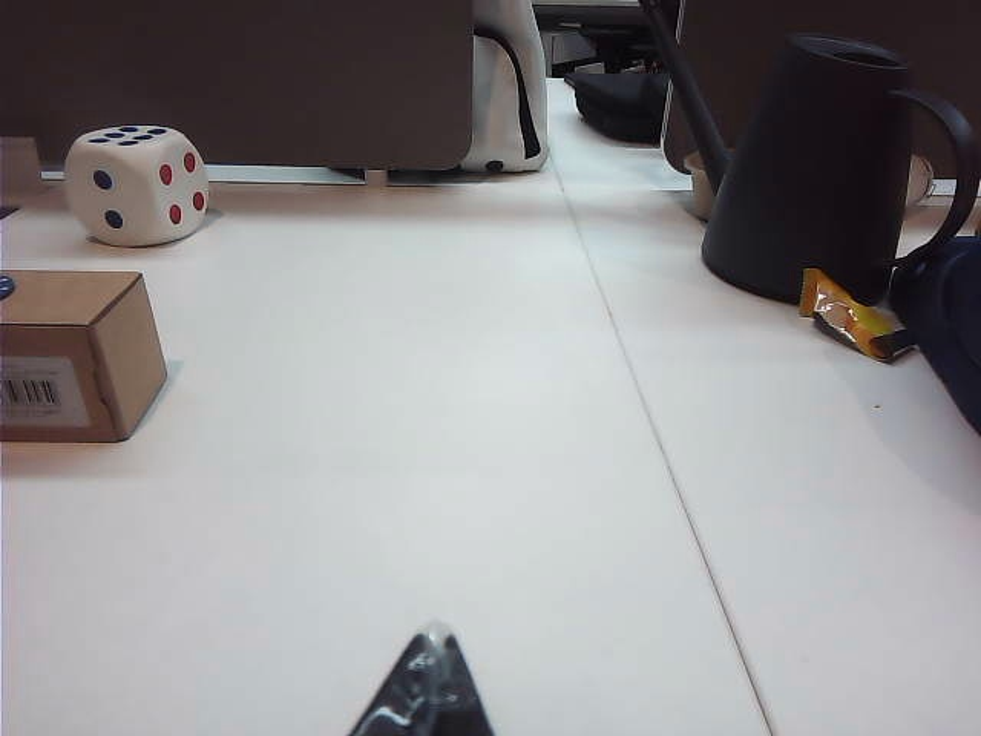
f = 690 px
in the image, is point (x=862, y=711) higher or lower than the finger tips lower
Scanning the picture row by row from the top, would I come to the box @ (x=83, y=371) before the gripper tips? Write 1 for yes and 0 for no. 1
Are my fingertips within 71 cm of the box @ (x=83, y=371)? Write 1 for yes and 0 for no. 1
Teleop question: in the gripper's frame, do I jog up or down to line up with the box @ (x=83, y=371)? down
